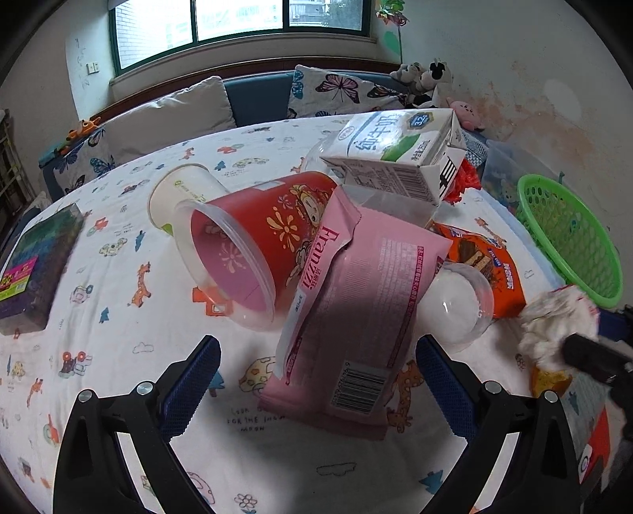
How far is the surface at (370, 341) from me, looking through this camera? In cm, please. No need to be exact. 10cm.
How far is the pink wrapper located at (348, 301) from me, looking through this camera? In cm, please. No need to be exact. 11cm.
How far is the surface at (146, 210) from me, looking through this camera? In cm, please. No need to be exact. 25cm.
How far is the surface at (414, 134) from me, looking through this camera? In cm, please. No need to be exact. 14cm.
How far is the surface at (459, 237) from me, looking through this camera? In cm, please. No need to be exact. 19cm.
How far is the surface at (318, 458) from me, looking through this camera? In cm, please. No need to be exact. 11cm.
